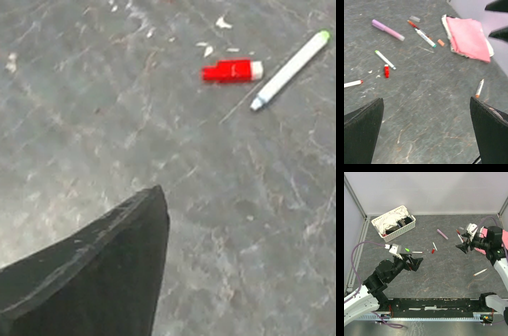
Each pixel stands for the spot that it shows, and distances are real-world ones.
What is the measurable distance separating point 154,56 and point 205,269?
0.492 feet

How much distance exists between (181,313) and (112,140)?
0.118 meters

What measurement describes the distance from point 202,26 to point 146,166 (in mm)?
111

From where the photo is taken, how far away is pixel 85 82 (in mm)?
431

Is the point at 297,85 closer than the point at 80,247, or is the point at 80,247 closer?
the point at 80,247

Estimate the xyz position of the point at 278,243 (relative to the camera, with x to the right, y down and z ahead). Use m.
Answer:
(0.070, 0.048, 0.392)

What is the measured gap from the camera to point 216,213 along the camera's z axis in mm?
399

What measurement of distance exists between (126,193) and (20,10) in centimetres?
15.0

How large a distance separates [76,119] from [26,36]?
70 mm

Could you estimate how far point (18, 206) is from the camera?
40.6 centimetres

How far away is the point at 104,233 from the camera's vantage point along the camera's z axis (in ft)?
0.378

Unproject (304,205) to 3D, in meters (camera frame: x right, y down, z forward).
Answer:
(0.089, 0.025, 0.399)

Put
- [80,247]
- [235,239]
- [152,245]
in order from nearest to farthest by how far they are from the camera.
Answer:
[80,247]
[152,245]
[235,239]

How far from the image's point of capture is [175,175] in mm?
408

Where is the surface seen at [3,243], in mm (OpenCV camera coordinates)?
(-93, 44, 399)

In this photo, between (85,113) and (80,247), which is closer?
(80,247)

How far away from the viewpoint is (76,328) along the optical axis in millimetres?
100

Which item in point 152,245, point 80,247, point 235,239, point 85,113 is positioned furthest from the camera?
point 85,113

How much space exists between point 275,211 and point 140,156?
93 millimetres

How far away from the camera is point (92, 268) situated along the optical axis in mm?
105

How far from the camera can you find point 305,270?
1.266 ft

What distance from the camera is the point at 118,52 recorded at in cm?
43.7
